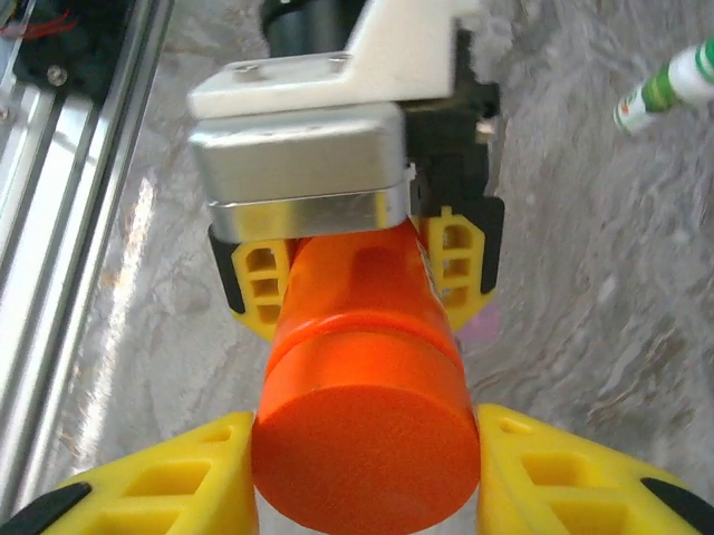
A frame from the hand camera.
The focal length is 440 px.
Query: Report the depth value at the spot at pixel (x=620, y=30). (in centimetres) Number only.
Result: 49.3
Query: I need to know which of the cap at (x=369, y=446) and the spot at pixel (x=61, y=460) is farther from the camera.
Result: spot at pixel (x=61, y=460)
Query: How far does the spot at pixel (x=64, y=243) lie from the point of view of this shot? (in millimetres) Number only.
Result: 341
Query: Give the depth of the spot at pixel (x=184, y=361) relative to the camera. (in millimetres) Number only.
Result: 338
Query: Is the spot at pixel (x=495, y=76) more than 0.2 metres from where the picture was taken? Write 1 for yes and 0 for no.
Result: 1
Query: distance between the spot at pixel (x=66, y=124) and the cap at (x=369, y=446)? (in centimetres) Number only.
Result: 40.2
